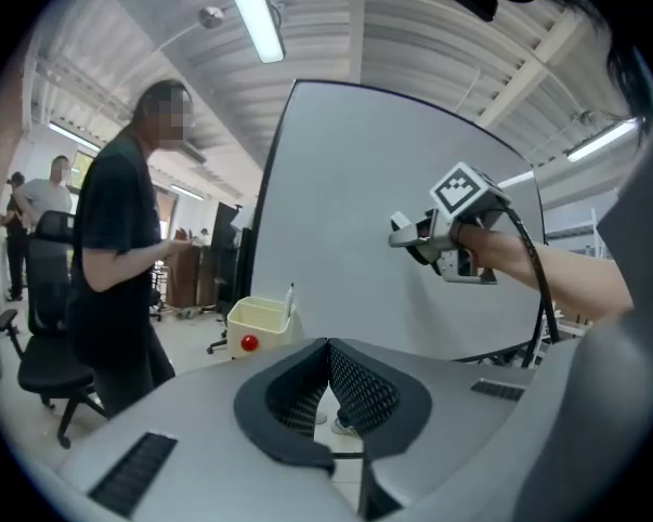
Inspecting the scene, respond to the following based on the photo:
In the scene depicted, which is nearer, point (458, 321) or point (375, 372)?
point (375, 372)

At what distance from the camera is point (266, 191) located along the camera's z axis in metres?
0.38

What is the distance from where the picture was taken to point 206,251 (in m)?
2.15

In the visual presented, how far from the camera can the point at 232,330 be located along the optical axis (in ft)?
0.88

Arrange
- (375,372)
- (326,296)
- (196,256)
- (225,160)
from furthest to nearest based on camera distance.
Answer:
(225,160) > (196,256) > (326,296) > (375,372)

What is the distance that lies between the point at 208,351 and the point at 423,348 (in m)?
1.98

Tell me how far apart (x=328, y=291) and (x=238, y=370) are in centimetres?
31.0

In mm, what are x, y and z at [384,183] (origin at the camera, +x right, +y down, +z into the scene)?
(149, -198, 379)

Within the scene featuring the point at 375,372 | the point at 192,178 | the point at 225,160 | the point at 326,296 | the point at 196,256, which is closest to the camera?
the point at 375,372

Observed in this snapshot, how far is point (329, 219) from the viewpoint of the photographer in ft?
1.23

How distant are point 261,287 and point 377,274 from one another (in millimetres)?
276

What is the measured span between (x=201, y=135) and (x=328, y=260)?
311.8cm

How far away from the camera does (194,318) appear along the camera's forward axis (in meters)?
2.08

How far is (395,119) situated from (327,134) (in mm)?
231

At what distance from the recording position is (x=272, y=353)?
0.281 feet

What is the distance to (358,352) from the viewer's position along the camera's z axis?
3.36 inches

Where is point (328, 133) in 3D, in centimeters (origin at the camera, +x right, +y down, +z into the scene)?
(0.4, -35.2, 38.3)

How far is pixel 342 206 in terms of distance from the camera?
37.7 centimetres

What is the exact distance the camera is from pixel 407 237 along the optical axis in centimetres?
25.8

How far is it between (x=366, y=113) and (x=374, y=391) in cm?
61.3

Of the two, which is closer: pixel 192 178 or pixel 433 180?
pixel 433 180

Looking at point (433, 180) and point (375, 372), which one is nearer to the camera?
point (375, 372)

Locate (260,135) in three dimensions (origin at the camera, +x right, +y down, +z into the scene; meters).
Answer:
(-0.999, -1.864, 1.990)
